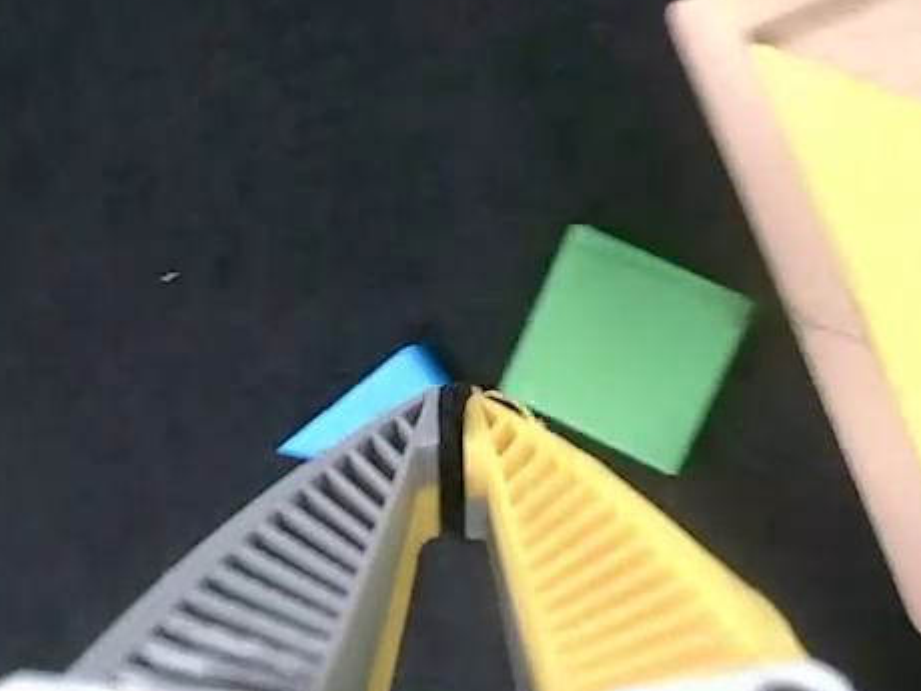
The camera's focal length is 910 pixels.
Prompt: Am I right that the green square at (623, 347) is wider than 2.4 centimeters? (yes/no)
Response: yes

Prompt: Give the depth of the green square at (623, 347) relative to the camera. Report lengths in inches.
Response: Its depth is about 6.5 inches.

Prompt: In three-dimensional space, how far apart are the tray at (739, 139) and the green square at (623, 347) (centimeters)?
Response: That's roughly 4.3 centimeters.

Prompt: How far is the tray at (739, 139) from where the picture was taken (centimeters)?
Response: Roughly 16.4 centimeters from the viewpoint.

